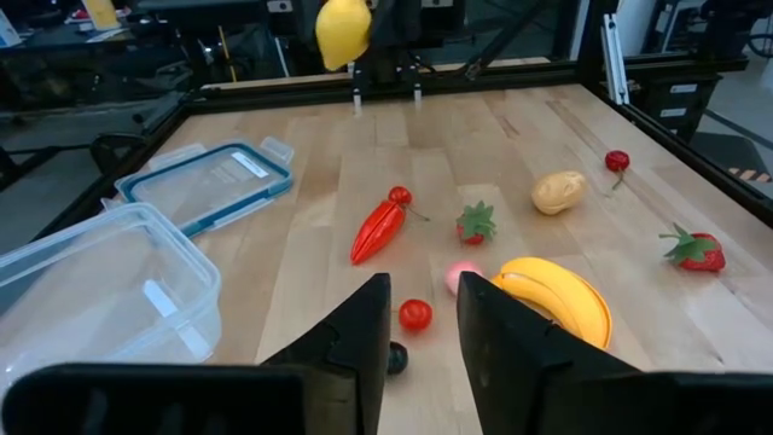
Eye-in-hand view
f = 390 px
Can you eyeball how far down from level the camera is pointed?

36°

